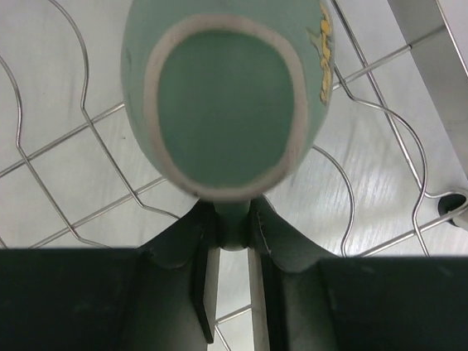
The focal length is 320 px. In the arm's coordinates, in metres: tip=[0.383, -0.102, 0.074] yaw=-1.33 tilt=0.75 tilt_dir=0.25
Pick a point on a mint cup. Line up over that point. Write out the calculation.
Mint cup: at (225, 86)
Going straight down, the gripper lands at: (233, 194)
Error right in the picture ≈ 0.000 m
Error up in the picture ≈ 0.042 m
Picture right, in the arm's axes = (cos(yaw), sin(yaw)) = (cos(-1.33), sin(-1.33)) = (0.238, -0.971)
Picture up, in the arm's axes = (-sin(yaw), cos(yaw)) = (0.971, 0.238)
Move = error right × picture right + error up × picture up = 0.000 × (0.238, -0.971) + 0.042 × (0.971, 0.238) = (0.041, 0.010) m
Goal = tip + move = (0.383, -0.102) + (0.041, 0.010) = (0.424, -0.092) m
Distance to move = √(0.041² + 0.010²) = 0.042 m
Lined up before the move (within 0.02 m)? 0.042 ≥ 0.02, so no
